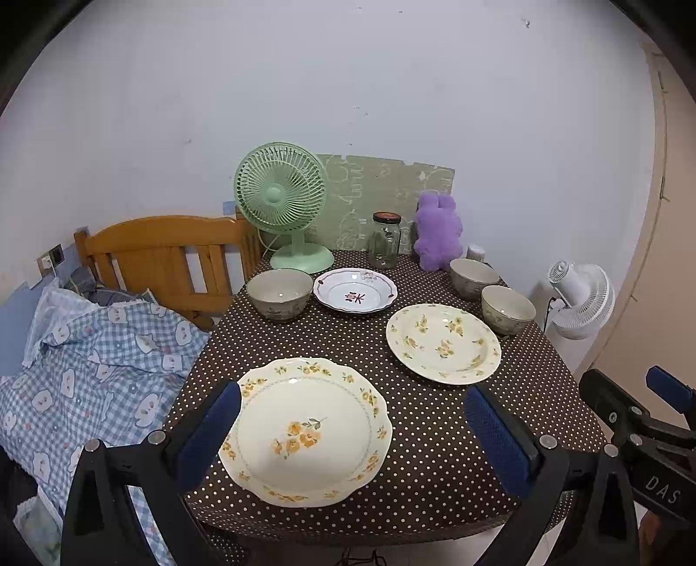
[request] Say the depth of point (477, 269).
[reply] It's roughly 59.3 cm from the lens.
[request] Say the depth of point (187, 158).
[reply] It's roughly 59.3 cm from the lens.
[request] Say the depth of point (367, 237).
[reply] It's roughly 75.8 cm from the lens.
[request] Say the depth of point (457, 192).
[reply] It's roughly 66.9 cm from the lens.
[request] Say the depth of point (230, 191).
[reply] It's roughly 66.4 cm from the lens.
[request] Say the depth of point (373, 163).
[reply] It's roughly 63.8 cm from the lens.
